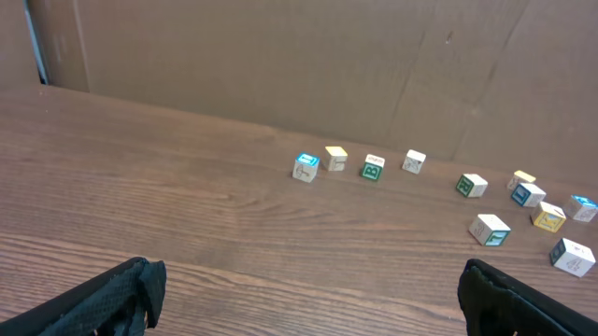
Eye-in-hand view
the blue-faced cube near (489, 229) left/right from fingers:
Right: 0.247 m.
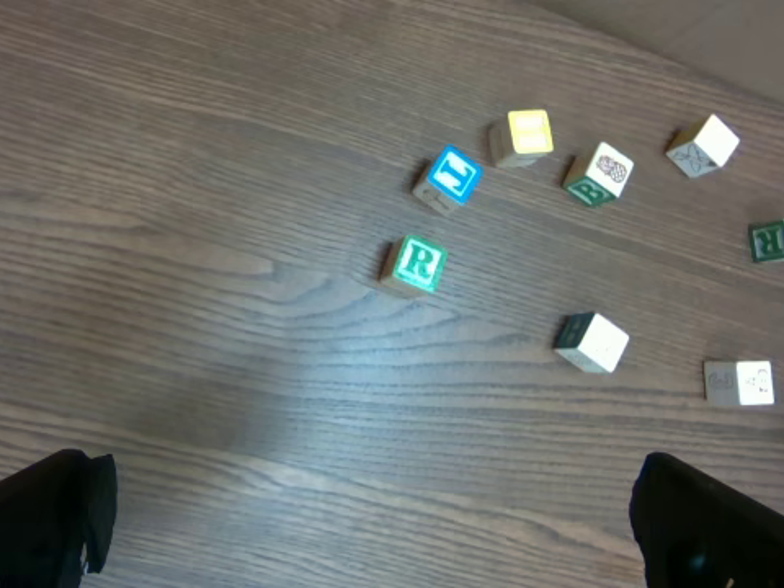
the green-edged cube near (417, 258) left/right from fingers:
Right: 0.042 m.
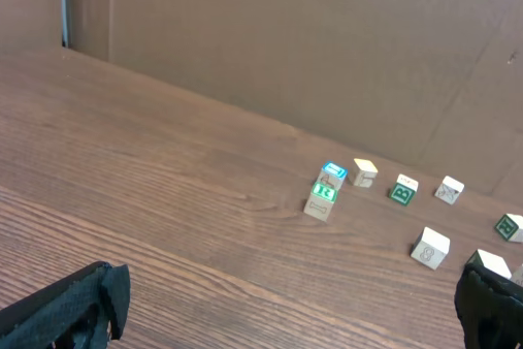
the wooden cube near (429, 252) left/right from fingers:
Right: 0.173 m.
